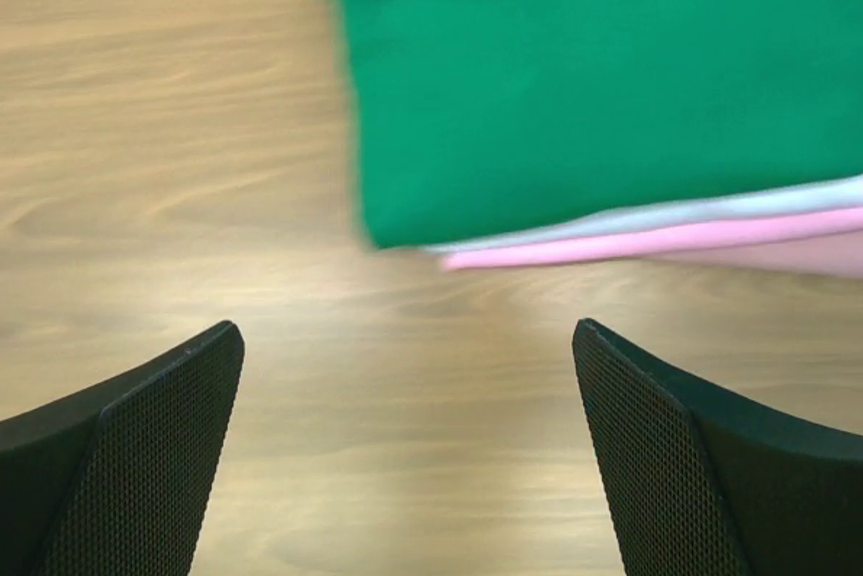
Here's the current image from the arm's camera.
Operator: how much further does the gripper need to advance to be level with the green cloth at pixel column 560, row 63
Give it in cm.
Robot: 15.3 centimeters
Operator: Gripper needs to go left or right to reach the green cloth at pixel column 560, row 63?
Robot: right
